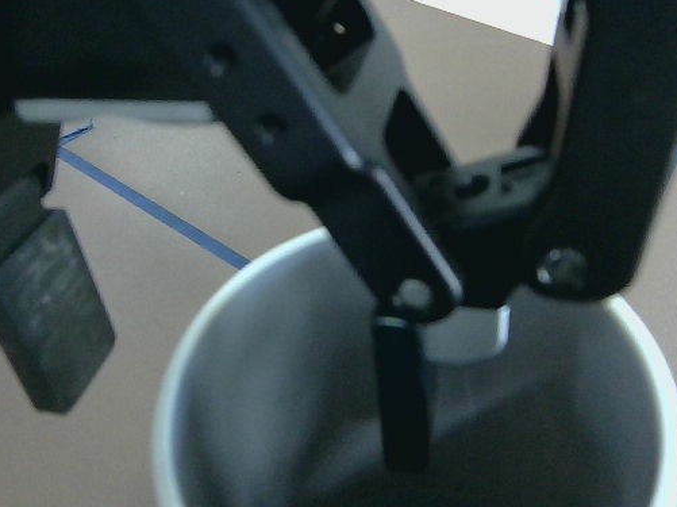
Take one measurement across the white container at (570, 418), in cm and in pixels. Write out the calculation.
Real size ≈ 8.8 cm
Opposite edges: (169, 368), (666, 368)
Size in the image = 666 - 169 = 497 px
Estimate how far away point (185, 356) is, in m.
0.113
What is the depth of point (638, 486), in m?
0.110
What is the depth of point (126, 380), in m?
0.342
